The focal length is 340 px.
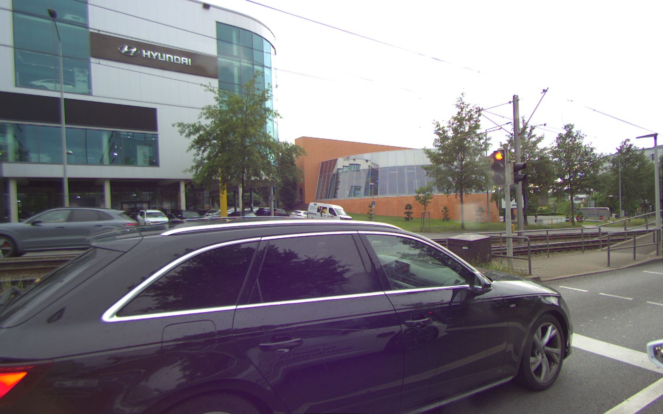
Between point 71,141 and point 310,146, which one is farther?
point 310,146

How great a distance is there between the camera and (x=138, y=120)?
99.1ft

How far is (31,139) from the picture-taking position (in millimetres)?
26351

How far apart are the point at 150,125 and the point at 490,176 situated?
30988mm

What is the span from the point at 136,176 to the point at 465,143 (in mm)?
34995

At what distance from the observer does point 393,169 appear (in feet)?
216

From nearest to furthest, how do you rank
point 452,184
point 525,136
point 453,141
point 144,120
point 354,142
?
1. point 144,120
2. point 453,141
3. point 452,184
4. point 525,136
5. point 354,142

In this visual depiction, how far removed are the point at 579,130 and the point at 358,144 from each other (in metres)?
37.8

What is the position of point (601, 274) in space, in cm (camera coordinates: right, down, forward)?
(651, 152, 827)

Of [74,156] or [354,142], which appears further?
[354,142]

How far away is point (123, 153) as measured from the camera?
97.4 feet

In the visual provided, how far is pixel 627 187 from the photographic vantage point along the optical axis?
58819mm

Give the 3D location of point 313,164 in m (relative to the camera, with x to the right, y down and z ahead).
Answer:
(-3.83, -8.21, 64.53)

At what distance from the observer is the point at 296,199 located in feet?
212

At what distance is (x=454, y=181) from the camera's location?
3930 centimetres

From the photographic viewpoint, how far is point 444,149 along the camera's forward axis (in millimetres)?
38716

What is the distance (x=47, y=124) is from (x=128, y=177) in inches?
412

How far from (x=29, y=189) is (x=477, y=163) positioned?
5070 cm

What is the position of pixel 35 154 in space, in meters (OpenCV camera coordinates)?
(-23.23, -4.12, 26.49)

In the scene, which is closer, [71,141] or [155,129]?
[71,141]

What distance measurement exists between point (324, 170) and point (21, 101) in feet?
150

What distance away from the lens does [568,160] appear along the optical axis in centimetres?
4654

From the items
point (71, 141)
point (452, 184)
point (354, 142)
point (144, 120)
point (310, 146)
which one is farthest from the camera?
point (354, 142)
